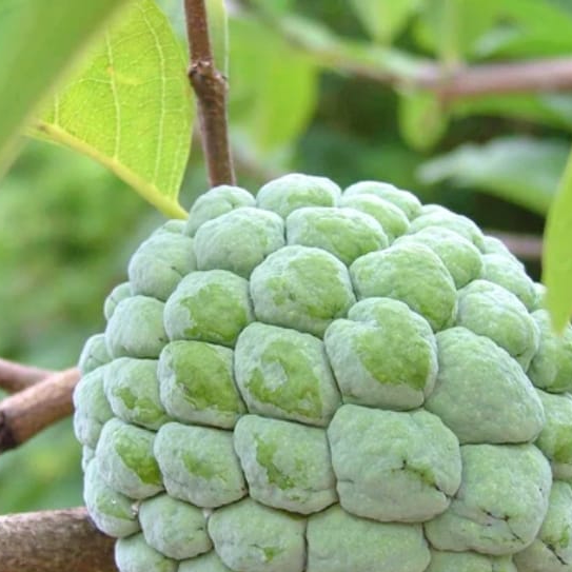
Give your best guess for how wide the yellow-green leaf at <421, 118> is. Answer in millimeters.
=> 19
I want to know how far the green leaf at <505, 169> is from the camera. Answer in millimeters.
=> 493
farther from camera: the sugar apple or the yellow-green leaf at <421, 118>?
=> yellow-green leaf
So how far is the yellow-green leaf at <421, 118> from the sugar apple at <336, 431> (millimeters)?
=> 266
